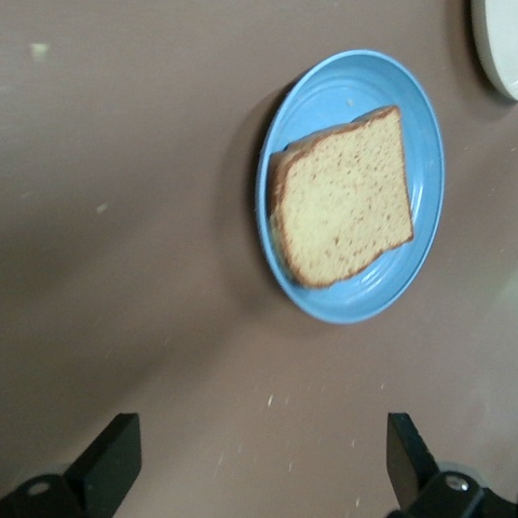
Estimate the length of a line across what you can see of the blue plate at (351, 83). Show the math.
True span: about 20.2 cm
Edges: (333, 322), (367, 50)
Apparent span = sqrt((367 - 333)^2 + (322 - 50)^2) = 274 px
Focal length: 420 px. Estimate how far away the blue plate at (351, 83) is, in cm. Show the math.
Depth = focal length * true span / apparent span = 420 * 20.2 / 274 = 31.0 cm
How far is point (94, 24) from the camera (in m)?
0.209
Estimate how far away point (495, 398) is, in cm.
61.9
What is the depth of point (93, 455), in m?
0.119
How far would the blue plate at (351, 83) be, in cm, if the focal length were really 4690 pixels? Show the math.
Depth = focal length * true span / apparent span = 4690 * 20.2 / 274 = 345.8 cm
